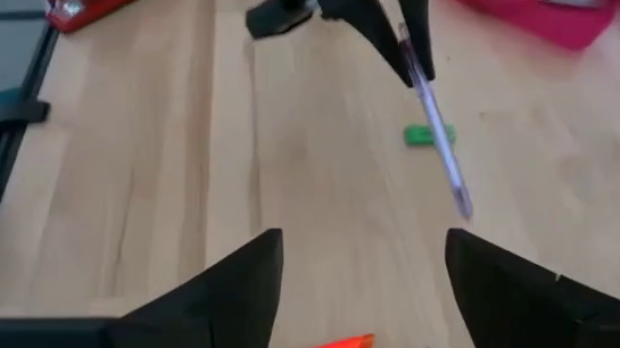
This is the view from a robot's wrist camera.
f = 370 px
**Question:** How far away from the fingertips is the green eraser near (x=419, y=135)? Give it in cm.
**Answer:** About 27.8cm.

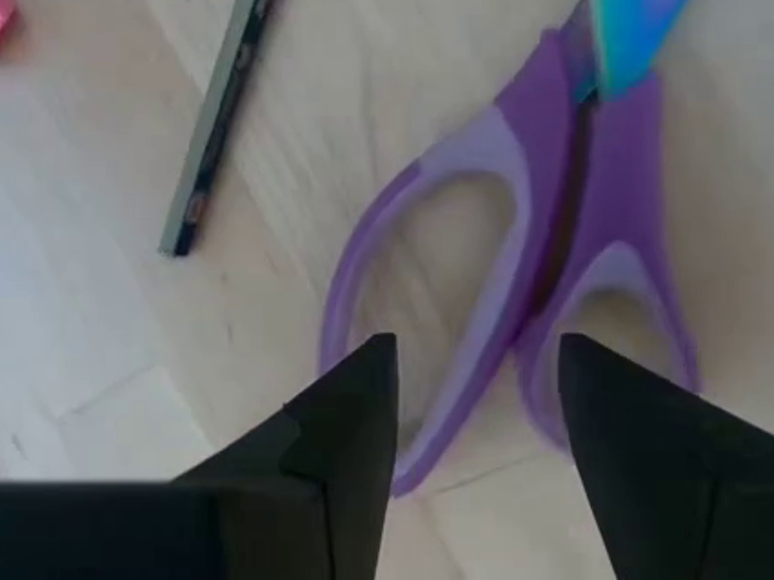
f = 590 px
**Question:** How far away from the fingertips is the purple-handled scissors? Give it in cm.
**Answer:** About 5.7cm.

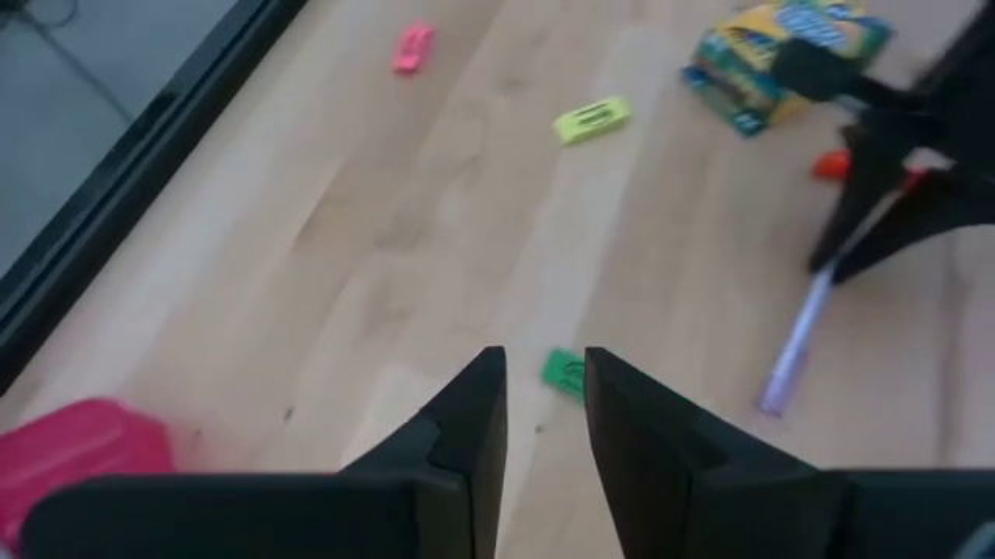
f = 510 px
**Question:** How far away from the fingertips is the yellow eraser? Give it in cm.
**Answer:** About 27.3cm.

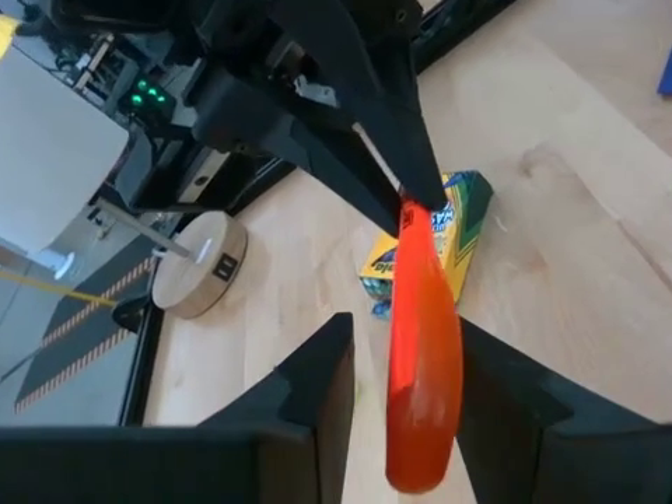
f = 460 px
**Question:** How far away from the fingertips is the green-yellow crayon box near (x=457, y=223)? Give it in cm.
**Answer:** About 22.3cm.

